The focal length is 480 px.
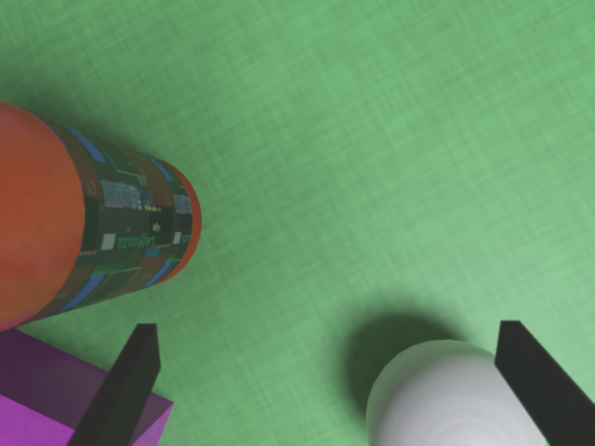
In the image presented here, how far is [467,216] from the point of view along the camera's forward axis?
0.22 meters

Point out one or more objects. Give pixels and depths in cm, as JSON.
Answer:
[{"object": "bottle", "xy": [84, 218], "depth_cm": 13.0}, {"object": "block", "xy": [57, 395], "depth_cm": 20.2}, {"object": "ball", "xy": [446, 400], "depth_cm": 16.5}]

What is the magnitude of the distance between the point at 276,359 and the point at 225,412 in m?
0.04

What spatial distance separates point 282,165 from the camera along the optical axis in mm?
232

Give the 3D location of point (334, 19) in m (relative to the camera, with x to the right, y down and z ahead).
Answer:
(0.018, -0.098, 0.230)

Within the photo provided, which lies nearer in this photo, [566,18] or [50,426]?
[50,426]

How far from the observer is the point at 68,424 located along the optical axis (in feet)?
0.61

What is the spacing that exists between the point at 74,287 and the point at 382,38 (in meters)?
0.17

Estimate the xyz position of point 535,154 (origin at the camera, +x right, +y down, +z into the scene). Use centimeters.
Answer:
(11.0, -3.2, 22.0)

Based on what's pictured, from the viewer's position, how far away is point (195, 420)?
0.23 meters

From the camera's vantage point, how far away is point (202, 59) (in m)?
0.24

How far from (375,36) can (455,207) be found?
90 mm

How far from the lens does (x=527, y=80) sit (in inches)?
8.70

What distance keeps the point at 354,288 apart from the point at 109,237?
0.399ft

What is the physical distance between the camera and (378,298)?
22.7 cm

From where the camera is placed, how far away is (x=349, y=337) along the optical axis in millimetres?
228

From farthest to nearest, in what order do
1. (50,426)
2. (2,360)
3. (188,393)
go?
(188,393) > (2,360) > (50,426)

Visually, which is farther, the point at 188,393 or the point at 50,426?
the point at 188,393
